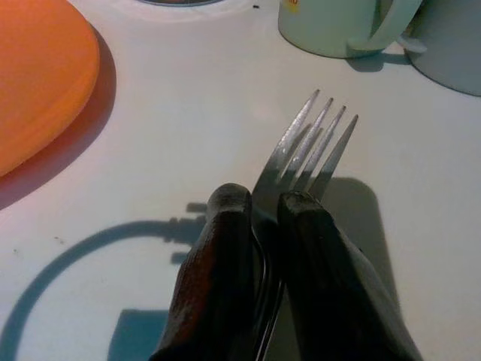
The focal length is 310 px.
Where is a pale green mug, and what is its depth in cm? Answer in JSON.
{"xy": [328, 28], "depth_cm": 17.0}
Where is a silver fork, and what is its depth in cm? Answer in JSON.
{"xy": [291, 167], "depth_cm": 13.0}
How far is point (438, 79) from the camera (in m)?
0.170
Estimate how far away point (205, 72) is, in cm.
17.6
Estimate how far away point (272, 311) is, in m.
0.092
